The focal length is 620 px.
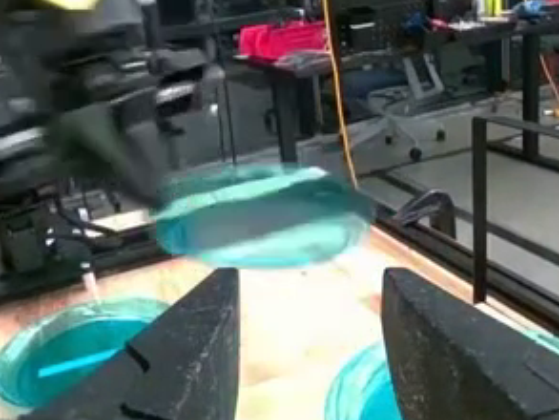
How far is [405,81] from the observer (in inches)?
142.46

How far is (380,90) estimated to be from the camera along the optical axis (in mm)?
3592

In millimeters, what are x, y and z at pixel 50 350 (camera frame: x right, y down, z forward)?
(-195, 119, 528)

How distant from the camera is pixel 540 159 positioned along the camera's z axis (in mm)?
3366

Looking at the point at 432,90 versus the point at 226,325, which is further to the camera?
the point at 432,90

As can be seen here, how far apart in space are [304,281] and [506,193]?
267.7 centimetres

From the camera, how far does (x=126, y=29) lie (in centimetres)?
37.0

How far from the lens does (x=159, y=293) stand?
0.61m

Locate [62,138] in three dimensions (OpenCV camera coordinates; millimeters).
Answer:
(-132, -44, 374)

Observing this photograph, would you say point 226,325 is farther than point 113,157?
No

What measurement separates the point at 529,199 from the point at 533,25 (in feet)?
2.60

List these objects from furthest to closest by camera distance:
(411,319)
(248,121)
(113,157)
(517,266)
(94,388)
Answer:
(248,121) → (517,266) → (113,157) → (411,319) → (94,388)

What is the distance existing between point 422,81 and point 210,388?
3.71 meters

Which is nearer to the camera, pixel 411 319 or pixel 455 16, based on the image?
pixel 411 319

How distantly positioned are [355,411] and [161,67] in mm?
253

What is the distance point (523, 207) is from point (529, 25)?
2.682ft

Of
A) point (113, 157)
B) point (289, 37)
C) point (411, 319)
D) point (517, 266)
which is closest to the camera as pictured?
point (411, 319)

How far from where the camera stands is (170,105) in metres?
0.45

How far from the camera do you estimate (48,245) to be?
0.64 m

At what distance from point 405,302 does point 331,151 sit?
341.5 cm

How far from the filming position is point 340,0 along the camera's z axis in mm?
2287

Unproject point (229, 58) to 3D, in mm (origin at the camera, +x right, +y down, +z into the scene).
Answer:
(-252, -767, 3125)

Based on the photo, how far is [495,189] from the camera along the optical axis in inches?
122.65
